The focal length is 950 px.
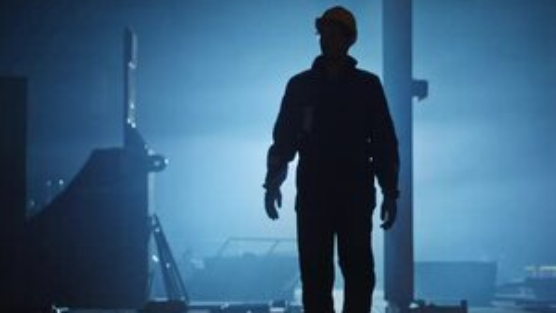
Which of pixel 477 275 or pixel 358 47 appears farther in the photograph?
pixel 358 47

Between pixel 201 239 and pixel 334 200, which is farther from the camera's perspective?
pixel 201 239

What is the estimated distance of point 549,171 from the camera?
2242cm

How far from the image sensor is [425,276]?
56.5 feet

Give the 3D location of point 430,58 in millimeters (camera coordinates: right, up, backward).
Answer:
(3565, 2297, -22000)

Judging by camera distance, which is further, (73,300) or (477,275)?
(477,275)

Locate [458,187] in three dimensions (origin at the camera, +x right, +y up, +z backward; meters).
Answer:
(4.49, -0.78, -23.27)

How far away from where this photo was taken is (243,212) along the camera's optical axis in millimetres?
23640

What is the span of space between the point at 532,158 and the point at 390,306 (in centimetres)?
1458

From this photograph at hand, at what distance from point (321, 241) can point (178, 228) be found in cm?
1976

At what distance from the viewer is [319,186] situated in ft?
12.4

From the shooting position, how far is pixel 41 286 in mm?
9455

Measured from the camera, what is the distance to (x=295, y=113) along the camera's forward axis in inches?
153

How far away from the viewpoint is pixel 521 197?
22737mm

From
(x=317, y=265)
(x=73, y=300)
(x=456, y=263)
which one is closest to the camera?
(x=317, y=265)

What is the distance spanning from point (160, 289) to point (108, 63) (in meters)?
5.28

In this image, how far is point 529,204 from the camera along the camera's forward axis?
2271 cm

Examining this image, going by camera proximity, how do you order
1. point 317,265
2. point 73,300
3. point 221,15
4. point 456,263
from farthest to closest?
1. point 221,15
2. point 456,263
3. point 73,300
4. point 317,265

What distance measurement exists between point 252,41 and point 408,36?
1334 cm

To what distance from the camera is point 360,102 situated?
152 inches

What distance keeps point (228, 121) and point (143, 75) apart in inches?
87.4

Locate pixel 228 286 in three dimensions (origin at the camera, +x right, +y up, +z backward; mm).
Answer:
(-917, -2439, -17875)

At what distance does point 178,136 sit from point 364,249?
19.2m
